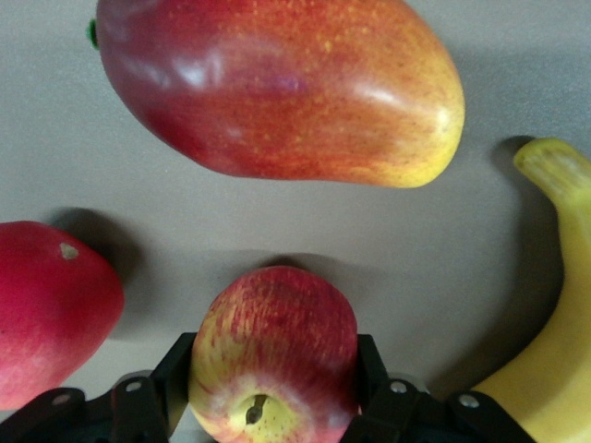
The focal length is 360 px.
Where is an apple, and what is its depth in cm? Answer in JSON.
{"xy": [273, 359], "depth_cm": 12.2}
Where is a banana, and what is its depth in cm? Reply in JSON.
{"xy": [542, 387], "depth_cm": 15.2}
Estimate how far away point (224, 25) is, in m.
0.09
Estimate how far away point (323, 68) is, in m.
0.09
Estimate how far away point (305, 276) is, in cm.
15.1
